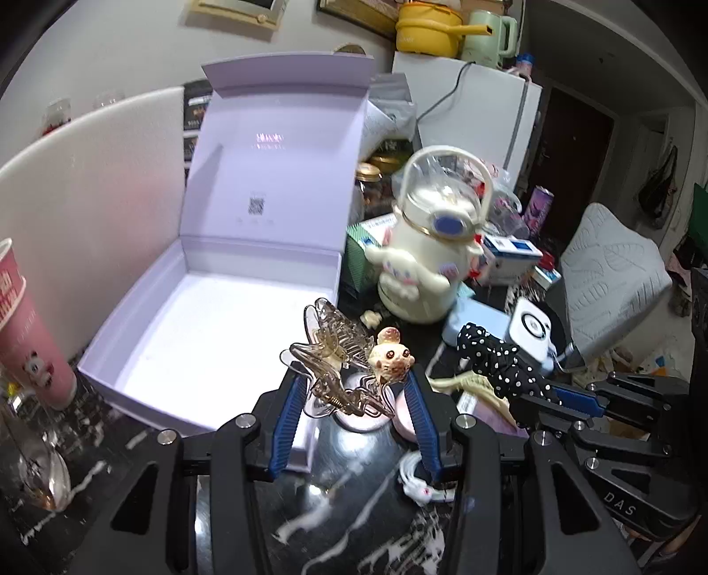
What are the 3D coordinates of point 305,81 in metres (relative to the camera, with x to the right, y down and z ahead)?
(-0.061, -0.283, 0.264)

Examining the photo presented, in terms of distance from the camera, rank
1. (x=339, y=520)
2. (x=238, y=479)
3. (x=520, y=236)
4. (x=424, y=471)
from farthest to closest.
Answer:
(x=520, y=236) → (x=424, y=471) → (x=339, y=520) → (x=238, y=479)

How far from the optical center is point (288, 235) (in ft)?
1.004

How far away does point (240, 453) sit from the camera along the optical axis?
6.3cm

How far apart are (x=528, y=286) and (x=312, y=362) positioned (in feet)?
1.561

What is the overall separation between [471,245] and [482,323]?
100mm

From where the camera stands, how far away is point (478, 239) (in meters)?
0.422

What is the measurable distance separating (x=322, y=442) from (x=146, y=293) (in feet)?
0.826

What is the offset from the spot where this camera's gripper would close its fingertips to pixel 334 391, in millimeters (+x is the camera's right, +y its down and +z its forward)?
(-7, 1, -28)

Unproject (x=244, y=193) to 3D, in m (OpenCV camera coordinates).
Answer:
(-0.132, -0.129, 0.295)

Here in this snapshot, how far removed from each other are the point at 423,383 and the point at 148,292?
309 mm

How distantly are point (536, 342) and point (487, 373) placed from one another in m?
0.160

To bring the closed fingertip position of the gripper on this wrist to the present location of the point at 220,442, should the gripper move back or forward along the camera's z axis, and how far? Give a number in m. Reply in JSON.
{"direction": "back", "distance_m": 0.065}

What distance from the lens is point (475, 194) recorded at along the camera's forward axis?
0.252 m

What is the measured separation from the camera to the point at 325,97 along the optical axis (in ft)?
0.896

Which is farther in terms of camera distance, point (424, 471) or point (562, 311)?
point (562, 311)

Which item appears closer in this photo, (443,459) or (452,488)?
(443,459)

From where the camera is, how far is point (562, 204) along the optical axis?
2.486 metres

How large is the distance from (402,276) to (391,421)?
138mm

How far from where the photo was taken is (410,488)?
0.165 m

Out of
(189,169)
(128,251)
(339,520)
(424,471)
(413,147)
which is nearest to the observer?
(339,520)

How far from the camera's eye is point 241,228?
0.997ft

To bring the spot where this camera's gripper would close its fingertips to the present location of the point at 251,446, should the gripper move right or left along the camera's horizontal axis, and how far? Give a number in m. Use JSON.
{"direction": "left", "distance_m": 0.031}

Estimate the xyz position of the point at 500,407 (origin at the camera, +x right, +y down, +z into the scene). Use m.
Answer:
(0.141, 0.103, 0.218)

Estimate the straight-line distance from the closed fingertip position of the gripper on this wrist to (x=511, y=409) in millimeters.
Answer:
103

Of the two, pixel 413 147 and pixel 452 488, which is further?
pixel 413 147

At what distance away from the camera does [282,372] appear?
250 mm
